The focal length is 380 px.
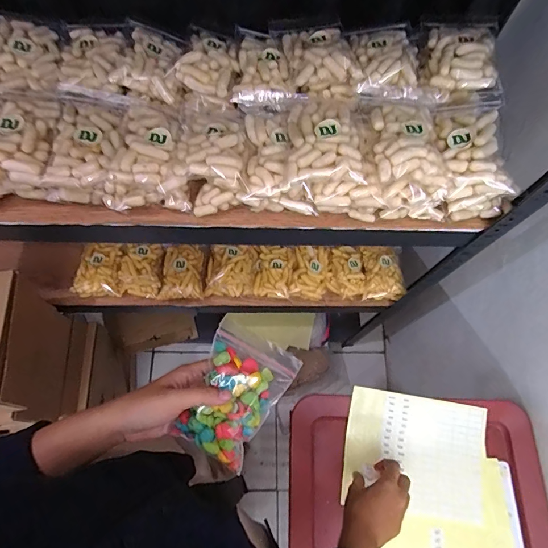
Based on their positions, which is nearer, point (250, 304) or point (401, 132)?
point (401, 132)

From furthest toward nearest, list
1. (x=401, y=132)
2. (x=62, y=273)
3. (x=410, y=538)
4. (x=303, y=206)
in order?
(x=62, y=273), (x=410, y=538), (x=303, y=206), (x=401, y=132)

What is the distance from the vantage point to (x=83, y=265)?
78.6 centimetres

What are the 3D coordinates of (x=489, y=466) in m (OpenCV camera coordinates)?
(0.329, 0.294, 0.585)

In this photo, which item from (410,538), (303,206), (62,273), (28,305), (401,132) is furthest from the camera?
(62,273)

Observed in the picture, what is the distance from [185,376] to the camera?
358mm

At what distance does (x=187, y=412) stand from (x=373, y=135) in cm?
36.3

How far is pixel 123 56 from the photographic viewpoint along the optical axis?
1.576 feet

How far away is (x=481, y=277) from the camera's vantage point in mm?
740

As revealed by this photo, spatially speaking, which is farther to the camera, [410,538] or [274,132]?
[410,538]

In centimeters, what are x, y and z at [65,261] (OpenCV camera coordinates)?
(-45.5, -2.7, 83.3)

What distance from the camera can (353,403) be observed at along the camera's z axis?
1.919 ft

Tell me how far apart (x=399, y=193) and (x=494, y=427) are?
41.5cm

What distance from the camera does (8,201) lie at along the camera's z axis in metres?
0.470

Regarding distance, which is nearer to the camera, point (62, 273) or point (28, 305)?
point (28, 305)

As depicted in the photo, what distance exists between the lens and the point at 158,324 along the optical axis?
114.4 centimetres

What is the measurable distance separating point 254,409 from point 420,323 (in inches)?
30.48

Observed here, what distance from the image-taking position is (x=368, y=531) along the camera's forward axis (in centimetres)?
44.1

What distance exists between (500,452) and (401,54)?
590 mm

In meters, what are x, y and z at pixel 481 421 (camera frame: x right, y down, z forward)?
(0.320, 0.227, 0.590)

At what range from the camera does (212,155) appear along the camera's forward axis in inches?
16.74

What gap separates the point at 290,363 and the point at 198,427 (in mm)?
103

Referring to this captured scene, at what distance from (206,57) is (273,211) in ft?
0.717
